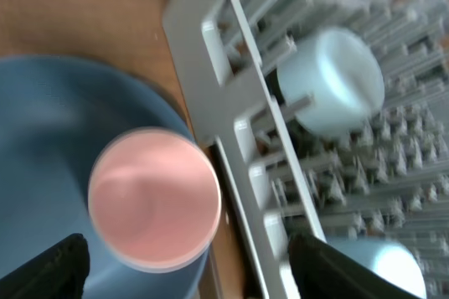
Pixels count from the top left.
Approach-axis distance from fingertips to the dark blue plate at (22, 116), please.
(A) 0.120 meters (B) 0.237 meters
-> (A) 0.120 meters
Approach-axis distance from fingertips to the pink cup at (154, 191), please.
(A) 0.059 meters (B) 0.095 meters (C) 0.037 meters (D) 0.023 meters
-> (A) 0.059 meters
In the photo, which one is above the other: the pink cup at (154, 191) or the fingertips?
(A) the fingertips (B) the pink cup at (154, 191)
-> (B) the pink cup at (154, 191)
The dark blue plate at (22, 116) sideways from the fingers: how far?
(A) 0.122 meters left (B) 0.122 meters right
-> (A) 0.122 meters left
